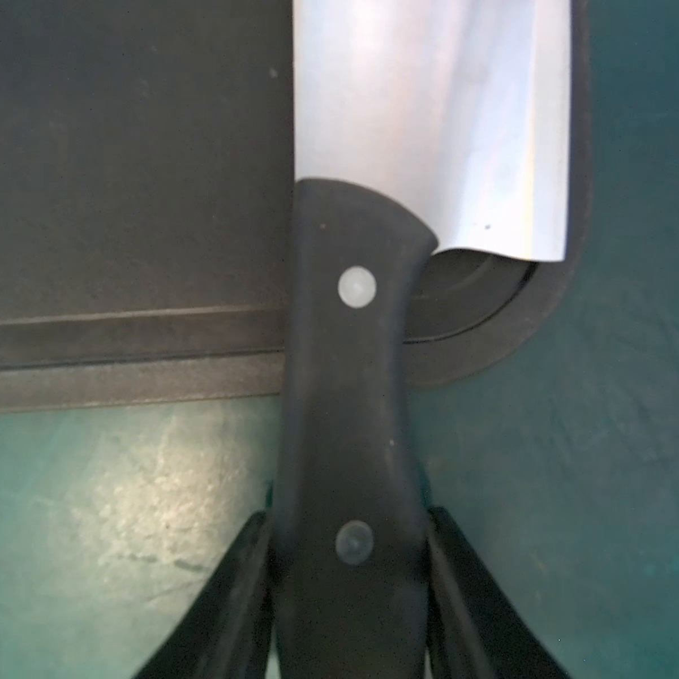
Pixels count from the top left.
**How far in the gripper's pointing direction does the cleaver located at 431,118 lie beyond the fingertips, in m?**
0.034 m

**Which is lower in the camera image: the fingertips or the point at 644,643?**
the point at 644,643

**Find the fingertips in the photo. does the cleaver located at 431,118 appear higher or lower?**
higher

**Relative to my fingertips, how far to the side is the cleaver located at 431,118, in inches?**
right by 0.8 in

